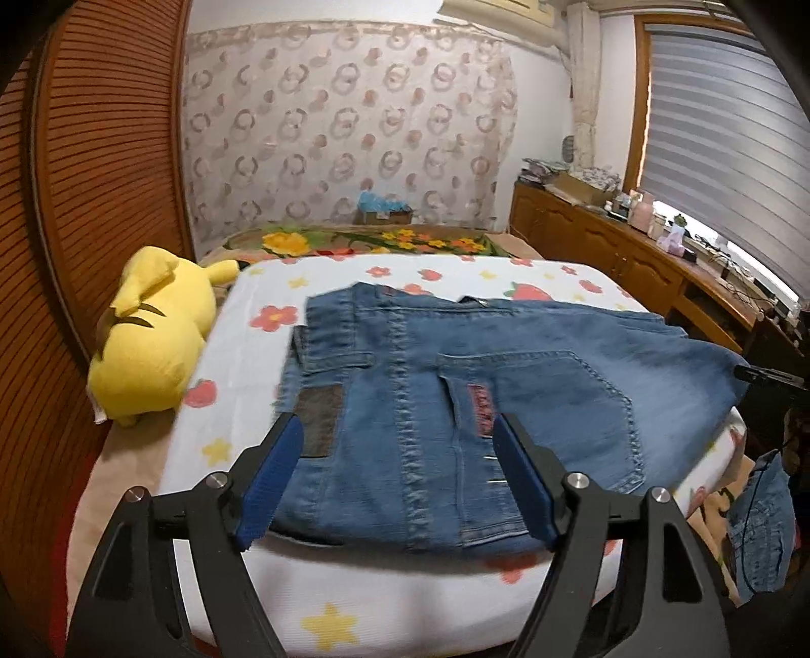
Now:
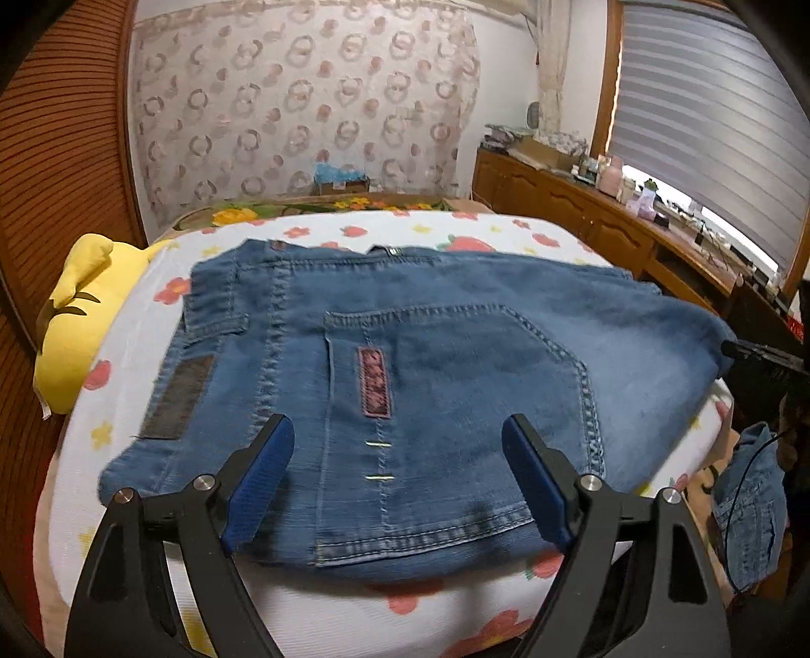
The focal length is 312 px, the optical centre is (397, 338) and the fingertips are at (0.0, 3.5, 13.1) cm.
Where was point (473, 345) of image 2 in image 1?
[551, 384]
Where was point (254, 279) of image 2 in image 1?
[372, 320]
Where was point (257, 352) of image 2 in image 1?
[384, 384]
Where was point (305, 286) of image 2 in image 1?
[417, 330]
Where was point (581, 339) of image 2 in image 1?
[626, 378]
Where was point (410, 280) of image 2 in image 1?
[499, 329]
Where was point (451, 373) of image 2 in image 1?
[537, 406]
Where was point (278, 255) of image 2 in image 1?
[390, 300]
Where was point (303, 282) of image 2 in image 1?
[415, 326]
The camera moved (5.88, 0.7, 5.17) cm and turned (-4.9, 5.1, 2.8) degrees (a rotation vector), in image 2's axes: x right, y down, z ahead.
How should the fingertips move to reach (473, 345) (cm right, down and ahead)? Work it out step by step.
Match in image 1: (551, 384)
Lens distortion: too large to triangulate
Depth ≈ 19.3 cm
Right of the camera = (x - centre x) * depth / focal length = (473 - 397) * 19.3 / 312 = 4.7 cm
Down from the camera = (y - centre y) * depth / focal length = (345 - 338) * 19.3 / 312 = 0.4 cm
Offset = (right, down, depth) - fingertips = (4.7, 0.4, 19.3) - (0.0, 3.5, 13.1) = (4.7, -3.1, 6.2) cm
Is that point where the fingertips would close? no
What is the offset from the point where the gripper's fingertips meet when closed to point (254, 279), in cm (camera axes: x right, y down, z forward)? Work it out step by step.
Match in image 1: (372, 320)
Lens distortion: too large to triangulate
Depth ≈ 20.9 cm
Right of the camera ≈ -10.5 cm
Down from the camera ≈ -4.4 cm
Offset = (right, down, depth) - fingertips = (-10.5, -4.4, 20.9) - (0.0, 3.5, 13.1) = (-10.5, -7.9, 7.8) cm
Is that point where the fingertips would close? no
